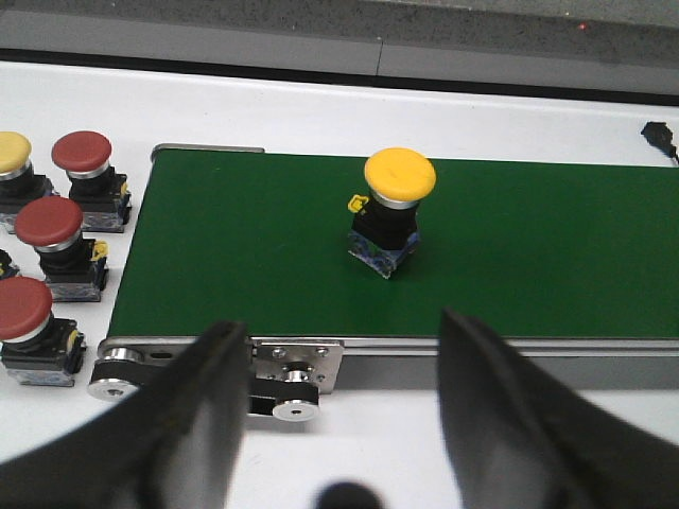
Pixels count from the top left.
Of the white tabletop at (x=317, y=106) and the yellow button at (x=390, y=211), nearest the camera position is the yellow button.
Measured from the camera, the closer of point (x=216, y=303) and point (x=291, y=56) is point (x=216, y=303).
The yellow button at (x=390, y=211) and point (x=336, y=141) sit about 9.3 inches from each other.
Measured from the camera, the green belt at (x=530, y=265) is 13.3 inches away.
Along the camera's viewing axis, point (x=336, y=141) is 19.6 inches out.
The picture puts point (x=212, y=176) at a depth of 14.2 inches.
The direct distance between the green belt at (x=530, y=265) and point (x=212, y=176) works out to 8.7 inches.
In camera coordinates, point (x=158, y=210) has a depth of 13.3 inches.
